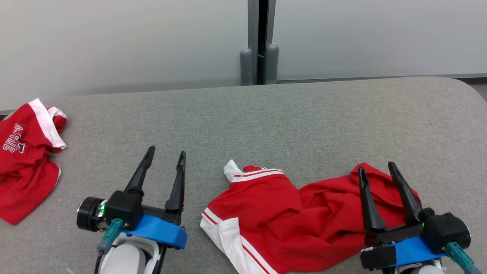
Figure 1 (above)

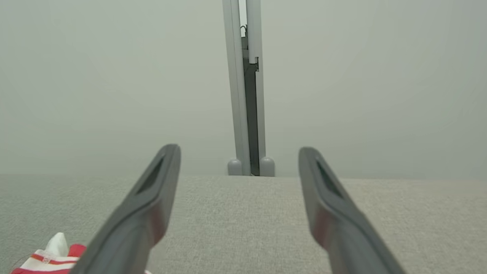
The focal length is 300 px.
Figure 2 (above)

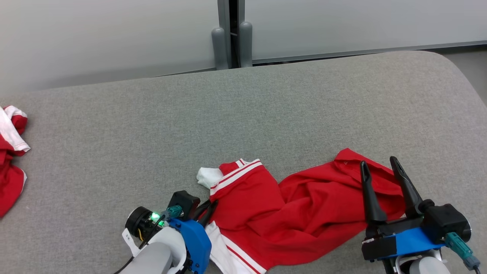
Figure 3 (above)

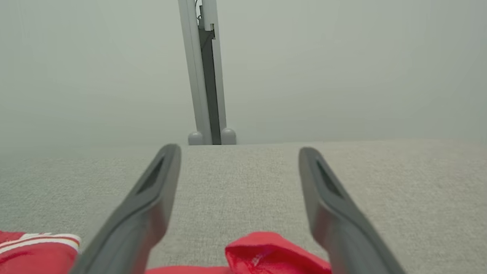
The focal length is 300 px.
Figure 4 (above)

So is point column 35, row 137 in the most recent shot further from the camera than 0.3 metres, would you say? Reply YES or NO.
YES
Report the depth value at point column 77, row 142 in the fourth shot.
0.791 metres
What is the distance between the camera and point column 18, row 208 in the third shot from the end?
0.407 metres
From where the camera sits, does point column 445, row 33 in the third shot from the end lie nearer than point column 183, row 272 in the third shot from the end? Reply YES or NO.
NO
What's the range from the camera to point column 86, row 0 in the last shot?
0.647 metres
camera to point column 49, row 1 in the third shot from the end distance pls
0.703 metres
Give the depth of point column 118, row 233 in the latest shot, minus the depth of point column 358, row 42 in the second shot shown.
-0.585 metres
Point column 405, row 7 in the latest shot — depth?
0.635 metres
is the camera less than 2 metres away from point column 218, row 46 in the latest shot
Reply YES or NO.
YES
